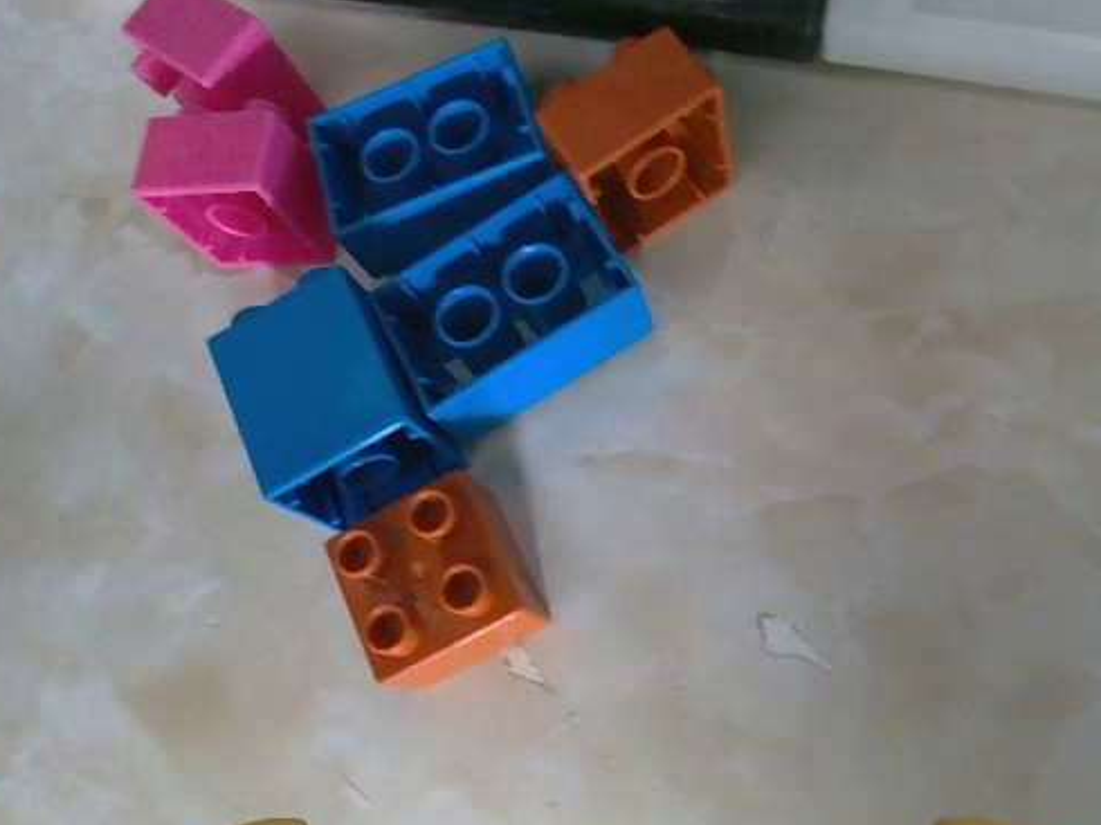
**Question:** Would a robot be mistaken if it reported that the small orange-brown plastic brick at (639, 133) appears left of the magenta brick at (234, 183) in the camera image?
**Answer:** yes

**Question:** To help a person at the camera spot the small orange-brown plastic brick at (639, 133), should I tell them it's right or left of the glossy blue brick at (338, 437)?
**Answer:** right

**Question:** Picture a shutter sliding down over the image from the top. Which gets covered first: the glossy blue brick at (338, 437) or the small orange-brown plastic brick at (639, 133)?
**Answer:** the small orange-brown plastic brick

